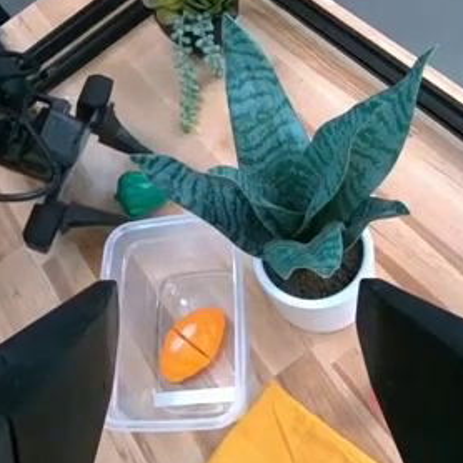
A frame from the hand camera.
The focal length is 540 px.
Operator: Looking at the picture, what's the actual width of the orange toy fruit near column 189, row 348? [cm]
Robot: 5 cm, roughly.
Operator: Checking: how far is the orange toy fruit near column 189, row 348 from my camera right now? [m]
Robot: 0.47 m, roughly.
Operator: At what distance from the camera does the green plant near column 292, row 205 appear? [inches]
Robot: Somewhere near 15 in.
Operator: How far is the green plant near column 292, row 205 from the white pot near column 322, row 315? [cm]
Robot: About 10 cm.
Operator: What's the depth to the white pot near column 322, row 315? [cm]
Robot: That's 43 cm.
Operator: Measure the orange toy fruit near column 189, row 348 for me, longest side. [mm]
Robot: My estimate is 73 mm.
